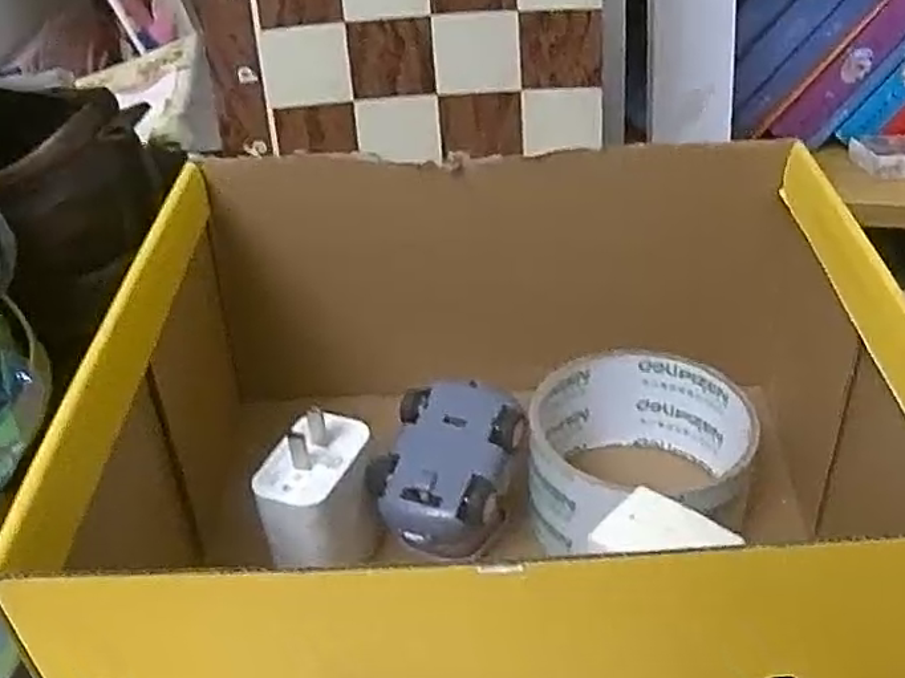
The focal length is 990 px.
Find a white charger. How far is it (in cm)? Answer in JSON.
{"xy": [309, 484], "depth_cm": 31.7}
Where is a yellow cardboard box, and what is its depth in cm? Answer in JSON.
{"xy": [514, 676], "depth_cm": 21.9}
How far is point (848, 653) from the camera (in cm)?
21.5
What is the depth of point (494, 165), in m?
0.36
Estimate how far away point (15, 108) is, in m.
0.39
